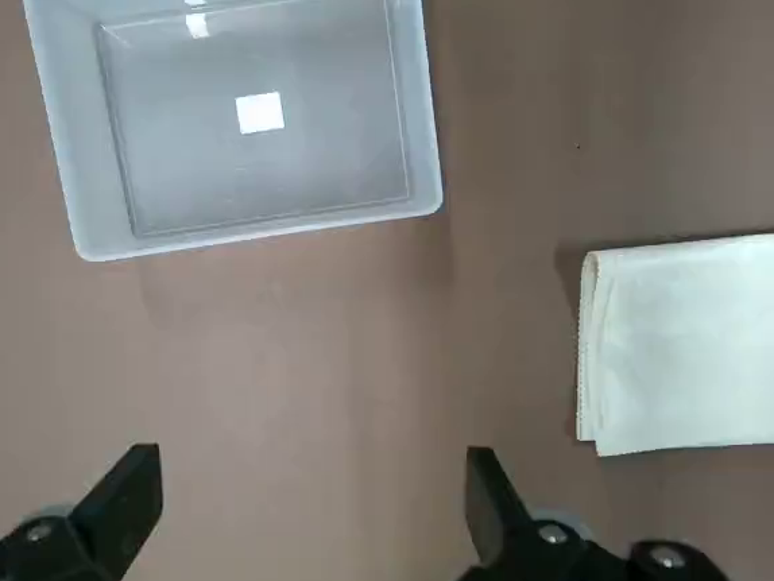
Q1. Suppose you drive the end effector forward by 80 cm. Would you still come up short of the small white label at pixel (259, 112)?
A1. No

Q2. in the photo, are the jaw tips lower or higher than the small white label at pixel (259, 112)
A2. Lower

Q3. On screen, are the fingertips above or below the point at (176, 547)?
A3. Above

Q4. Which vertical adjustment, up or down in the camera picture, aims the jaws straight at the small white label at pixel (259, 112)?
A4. up

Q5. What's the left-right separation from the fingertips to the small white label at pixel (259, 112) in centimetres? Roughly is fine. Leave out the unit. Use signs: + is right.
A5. -9

